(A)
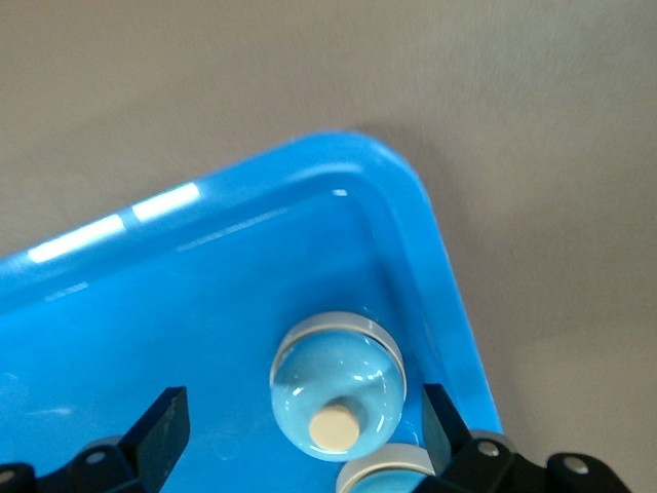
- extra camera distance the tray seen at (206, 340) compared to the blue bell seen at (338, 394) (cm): 4
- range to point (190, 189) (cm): 15
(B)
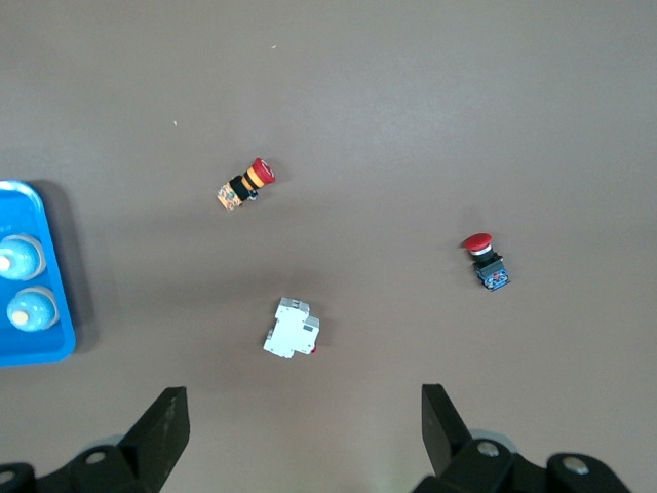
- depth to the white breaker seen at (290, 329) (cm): 57
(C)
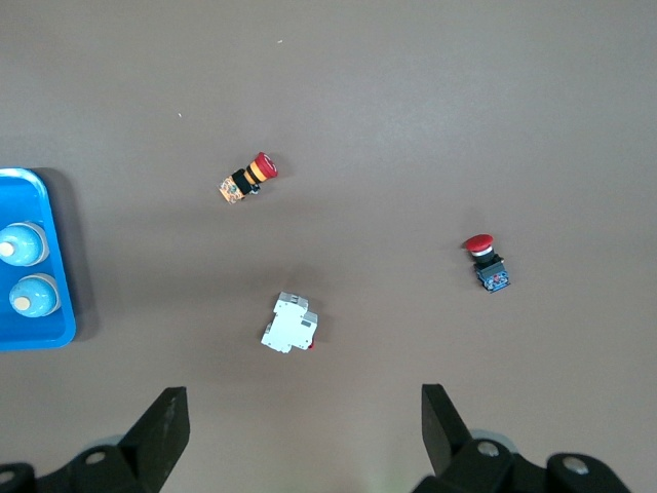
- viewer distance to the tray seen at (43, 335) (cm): 60
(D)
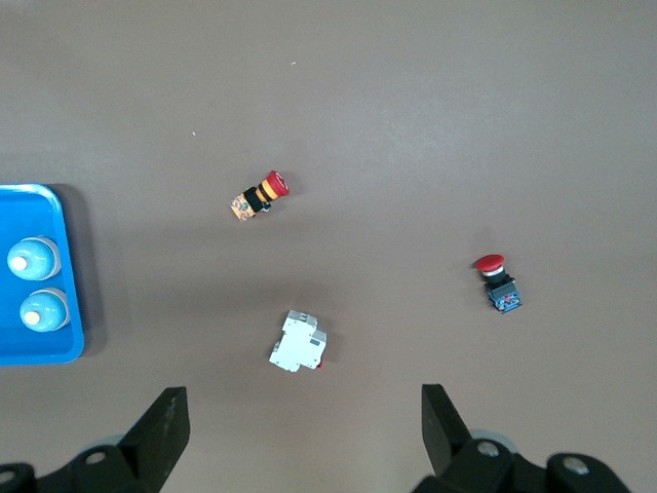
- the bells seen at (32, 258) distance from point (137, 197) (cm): 16
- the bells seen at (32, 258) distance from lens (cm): 55
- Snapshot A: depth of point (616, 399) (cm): 19
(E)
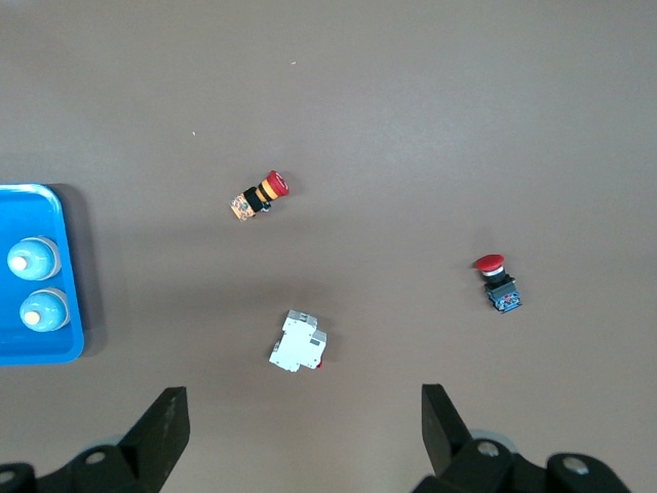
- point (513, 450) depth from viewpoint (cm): 62
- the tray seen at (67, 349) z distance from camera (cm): 59
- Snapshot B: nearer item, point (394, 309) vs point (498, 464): point (498, 464)
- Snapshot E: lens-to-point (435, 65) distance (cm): 53
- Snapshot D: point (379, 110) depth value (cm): 54
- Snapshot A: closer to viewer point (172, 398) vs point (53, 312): point (172, 398)
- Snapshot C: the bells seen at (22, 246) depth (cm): 54
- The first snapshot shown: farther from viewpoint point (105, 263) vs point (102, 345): point (102, 345)
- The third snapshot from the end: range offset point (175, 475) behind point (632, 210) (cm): 11
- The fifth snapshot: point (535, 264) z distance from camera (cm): 57
